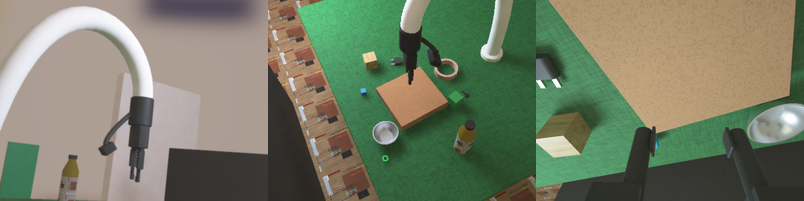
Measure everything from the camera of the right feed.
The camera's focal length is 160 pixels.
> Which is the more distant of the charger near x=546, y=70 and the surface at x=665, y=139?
The surface at x=665, y=139
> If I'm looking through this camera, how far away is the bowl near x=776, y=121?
27.3 centimetres
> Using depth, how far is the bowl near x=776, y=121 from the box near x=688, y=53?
21.3 centimetres
